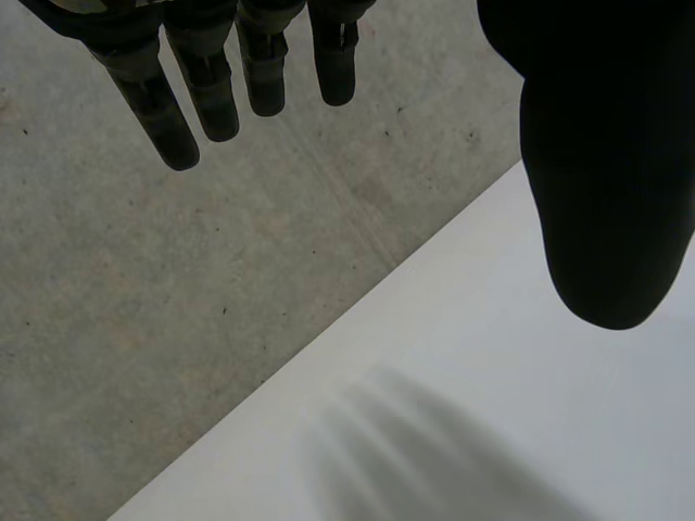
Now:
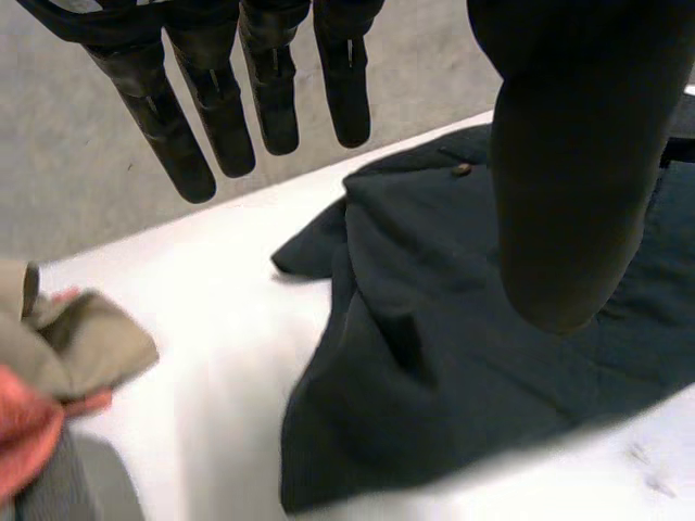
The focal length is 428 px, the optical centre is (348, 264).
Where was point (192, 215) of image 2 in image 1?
[314, 342]
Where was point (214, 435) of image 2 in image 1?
out of view
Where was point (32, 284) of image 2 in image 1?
out of view
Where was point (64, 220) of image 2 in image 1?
[168, 405]
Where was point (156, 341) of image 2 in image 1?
out of view
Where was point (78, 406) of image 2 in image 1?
out of view
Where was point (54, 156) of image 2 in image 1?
[137, 330]
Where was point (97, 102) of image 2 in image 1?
[167, 247]
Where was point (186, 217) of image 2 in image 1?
[307, 348]
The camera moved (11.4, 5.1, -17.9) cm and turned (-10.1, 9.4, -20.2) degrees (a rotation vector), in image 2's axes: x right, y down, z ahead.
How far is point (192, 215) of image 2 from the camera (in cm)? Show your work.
Match in image 1: (314, 342)
Lens distortion: small
With the camera's turn undone = (314, 342) rotated by (10.1, -9.4, 20.2) degrees = (232, 239)
Parallax in x = 232 - 192 = 40 px
Pixels from centre = 232 - 348 = -116 px
Depth = (focal length * move right - pixels from centre * move ahead) / parallax = (428 * 11.4 - (-116) * (-17.9)) / 40 = (4879.2 - 2076.4) / 40 = 2802.8 / 40 = 70.1 cm
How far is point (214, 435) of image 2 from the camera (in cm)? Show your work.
Match in image 1: out of view, so can't triangulate
Depth by eye: about 26.0 cm
